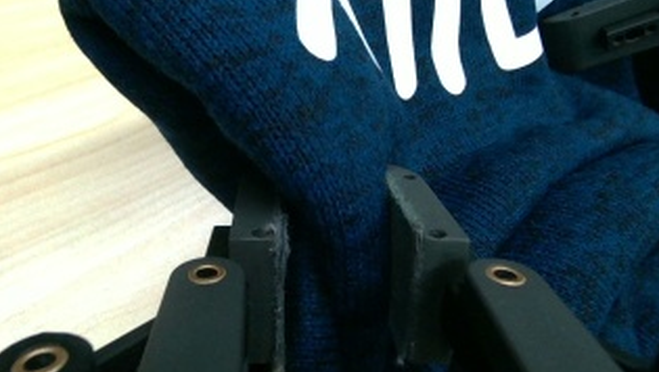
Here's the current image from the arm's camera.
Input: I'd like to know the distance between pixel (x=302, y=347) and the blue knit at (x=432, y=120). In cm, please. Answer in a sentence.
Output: The actual distance between pixel (x=302, y=347) and the blue knit at (x=432, y=120) is close to 6.5cm.
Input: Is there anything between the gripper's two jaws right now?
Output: Yes, a fold of dark blue knit fabric is between the jaws.
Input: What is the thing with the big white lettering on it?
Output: It is a dark blue piece of knit fabric, possibly a sweater or other garment.
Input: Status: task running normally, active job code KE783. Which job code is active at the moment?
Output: KE783
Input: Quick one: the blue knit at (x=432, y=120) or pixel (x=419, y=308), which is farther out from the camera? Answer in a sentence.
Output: Out of pixel (x=419, y=308) and the blue knit at (x=432, y=120), the one further from the camera is the blue knit at (x=432, y=120).
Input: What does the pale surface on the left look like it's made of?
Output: It looks like light-coloured wood or a wood-grain laminate.
